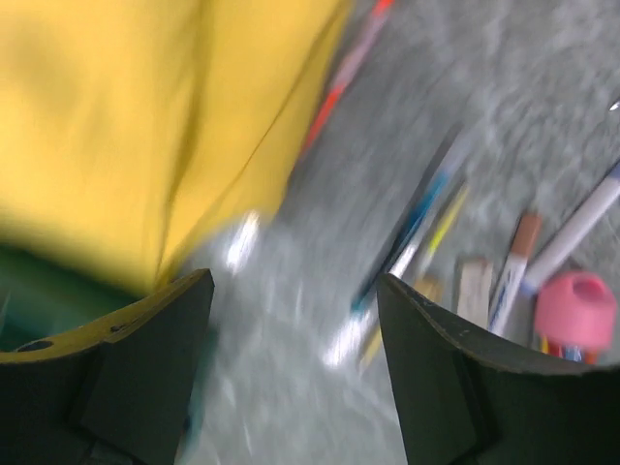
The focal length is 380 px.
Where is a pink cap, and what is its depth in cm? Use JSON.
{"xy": [575, 305], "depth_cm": 22.9}
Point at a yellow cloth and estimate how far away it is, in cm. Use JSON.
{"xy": [156, 116], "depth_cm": 20.9}
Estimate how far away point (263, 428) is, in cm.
29.7
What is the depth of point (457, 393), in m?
0.07
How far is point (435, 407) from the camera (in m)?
0.08
